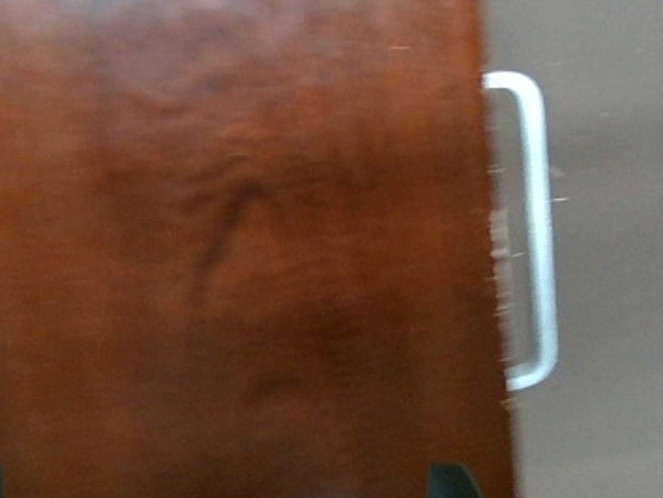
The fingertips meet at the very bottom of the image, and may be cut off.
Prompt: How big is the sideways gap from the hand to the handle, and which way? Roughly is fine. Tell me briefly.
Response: Just about 210 mm right.

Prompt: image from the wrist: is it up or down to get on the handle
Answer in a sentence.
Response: Nudge it up.

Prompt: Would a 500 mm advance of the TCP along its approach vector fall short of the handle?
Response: No

